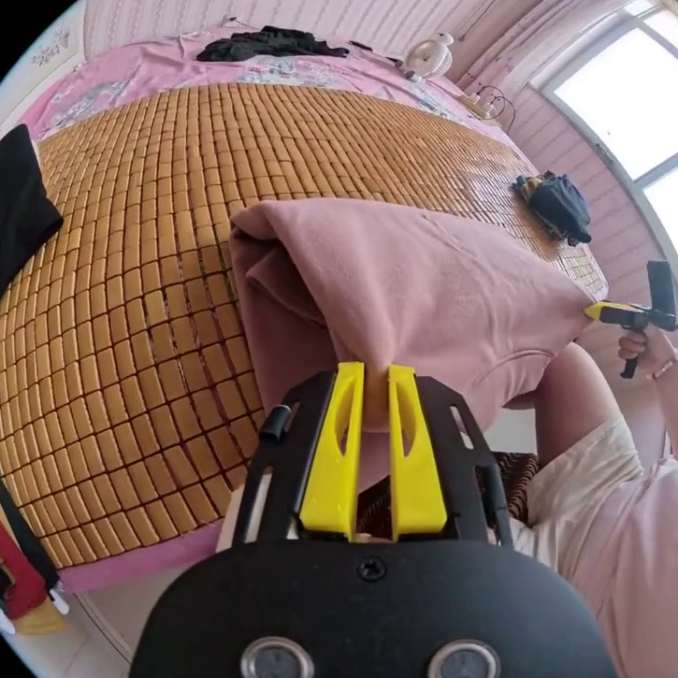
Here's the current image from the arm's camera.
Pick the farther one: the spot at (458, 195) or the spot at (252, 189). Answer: The spot at (458, 195)
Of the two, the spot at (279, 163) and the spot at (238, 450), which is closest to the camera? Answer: The spot at (238, 450)
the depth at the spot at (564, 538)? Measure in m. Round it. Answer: 0.23 m
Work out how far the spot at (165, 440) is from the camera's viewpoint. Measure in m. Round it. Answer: 0.25 m
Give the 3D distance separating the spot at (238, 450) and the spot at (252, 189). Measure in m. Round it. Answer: 0.40 m
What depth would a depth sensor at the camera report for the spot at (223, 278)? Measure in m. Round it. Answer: 0.34 m
